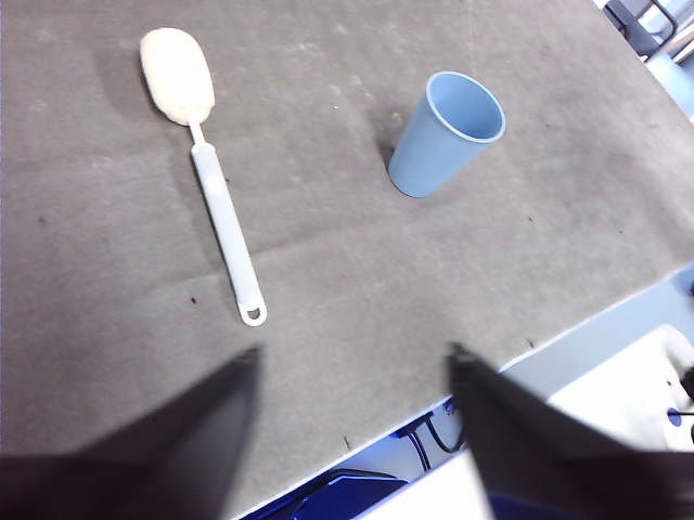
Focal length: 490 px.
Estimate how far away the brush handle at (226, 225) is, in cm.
42.3
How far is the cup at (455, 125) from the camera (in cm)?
46.7
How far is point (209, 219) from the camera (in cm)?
41.7
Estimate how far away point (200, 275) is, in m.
0.390
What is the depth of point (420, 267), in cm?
48.2
